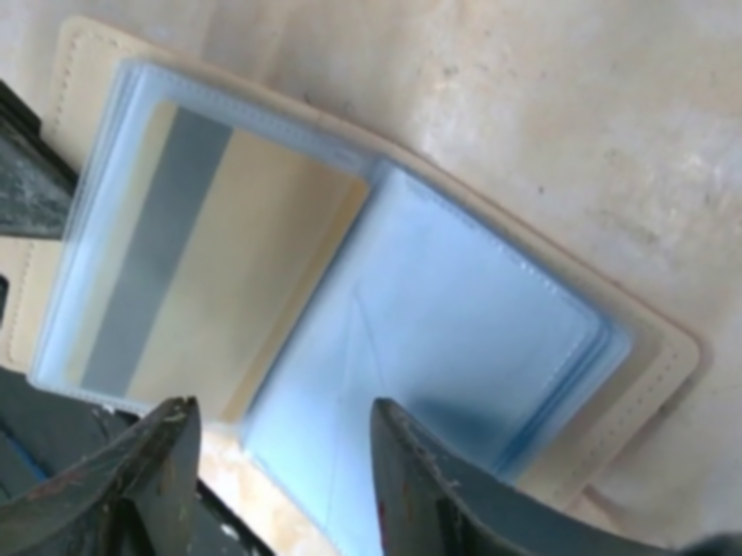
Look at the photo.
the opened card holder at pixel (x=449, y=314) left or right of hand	right
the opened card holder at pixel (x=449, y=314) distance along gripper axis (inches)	0.5
